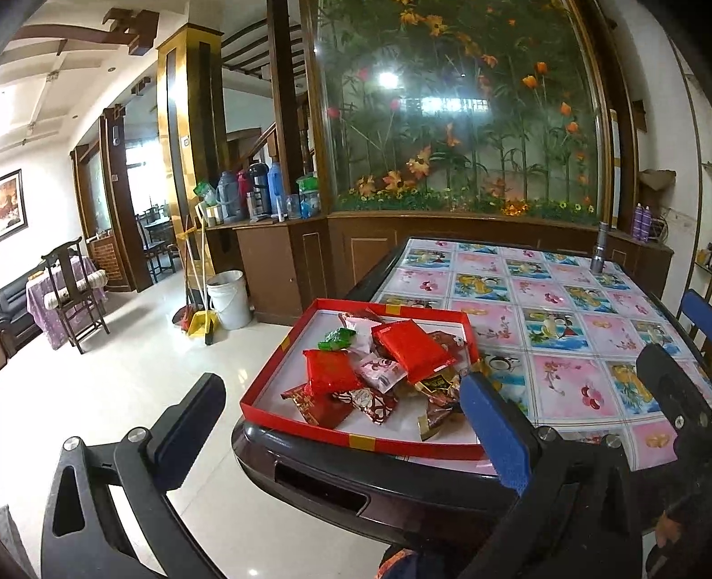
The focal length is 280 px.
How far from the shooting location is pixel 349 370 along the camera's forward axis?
304mm

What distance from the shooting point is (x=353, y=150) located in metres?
1.513

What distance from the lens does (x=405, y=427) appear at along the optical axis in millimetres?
267

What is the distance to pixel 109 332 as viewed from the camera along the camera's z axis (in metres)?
1.903

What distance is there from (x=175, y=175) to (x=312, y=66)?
1353 millimetres

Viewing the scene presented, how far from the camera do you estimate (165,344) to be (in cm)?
174.8

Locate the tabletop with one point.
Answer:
[581,313]

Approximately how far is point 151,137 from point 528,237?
17.046 ft

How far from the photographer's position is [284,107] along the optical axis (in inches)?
56.87

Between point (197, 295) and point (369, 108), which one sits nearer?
point (369, 108)

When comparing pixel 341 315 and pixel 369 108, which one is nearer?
pixel 341 315

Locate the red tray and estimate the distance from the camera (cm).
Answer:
(355, 438), 23.2 cm

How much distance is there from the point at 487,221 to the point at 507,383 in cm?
128.7

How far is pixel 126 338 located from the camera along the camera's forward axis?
182.4cm

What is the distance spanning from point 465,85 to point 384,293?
4.579 feet

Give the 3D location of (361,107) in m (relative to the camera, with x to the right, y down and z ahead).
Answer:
(0.046, -1.063, 1.377)

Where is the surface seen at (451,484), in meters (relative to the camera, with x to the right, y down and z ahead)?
(0.091, 0.178, 0.200)

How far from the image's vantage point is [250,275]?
1.832 metres

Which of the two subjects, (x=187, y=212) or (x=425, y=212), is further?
(x=187, y=212)
